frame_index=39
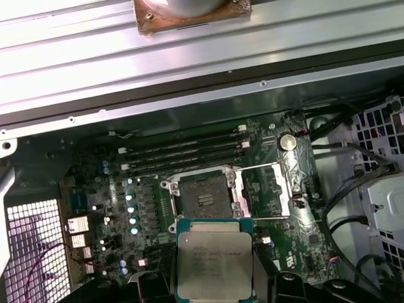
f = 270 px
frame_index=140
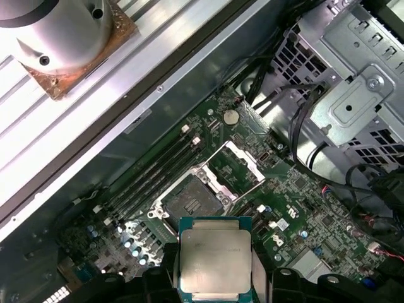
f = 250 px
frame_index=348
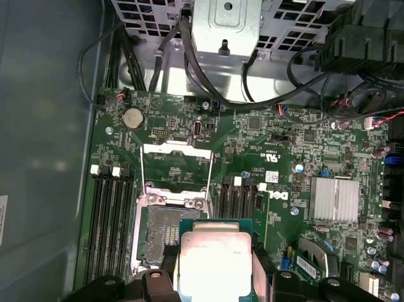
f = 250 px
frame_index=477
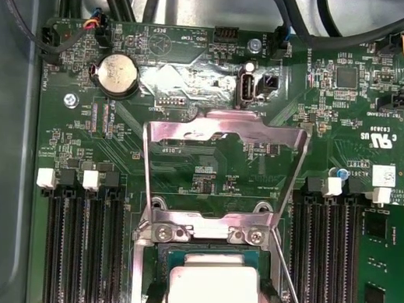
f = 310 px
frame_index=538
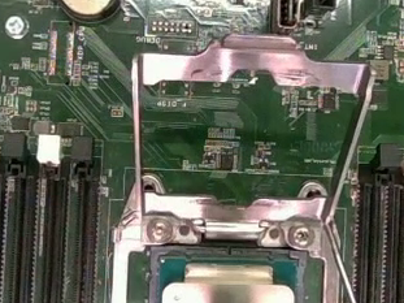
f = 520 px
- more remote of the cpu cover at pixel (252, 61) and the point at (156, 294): the point at (156, 294)
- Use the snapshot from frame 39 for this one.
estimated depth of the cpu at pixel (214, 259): 0.15 metres
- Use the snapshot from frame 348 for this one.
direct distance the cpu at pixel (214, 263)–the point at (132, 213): 0.13 metres
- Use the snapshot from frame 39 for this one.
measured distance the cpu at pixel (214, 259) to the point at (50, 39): 0.38 metres
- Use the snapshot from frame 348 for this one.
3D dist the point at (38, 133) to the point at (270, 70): 0.23 metres
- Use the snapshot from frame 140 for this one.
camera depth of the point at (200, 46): 0.18 metres
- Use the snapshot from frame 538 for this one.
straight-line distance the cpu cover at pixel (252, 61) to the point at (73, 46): 0.07 metres
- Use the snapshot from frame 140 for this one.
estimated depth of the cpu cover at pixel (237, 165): 0.32 metres
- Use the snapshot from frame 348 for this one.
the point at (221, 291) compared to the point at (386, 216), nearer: the point at (221, 291)
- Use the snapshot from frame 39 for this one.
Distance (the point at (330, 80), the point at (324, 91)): 0.08 metres
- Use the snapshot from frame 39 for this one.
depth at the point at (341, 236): 0.34 metres
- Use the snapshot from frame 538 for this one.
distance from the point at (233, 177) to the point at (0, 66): 0.09 metres
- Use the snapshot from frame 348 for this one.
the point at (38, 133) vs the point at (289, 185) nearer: the point at (38, 133)
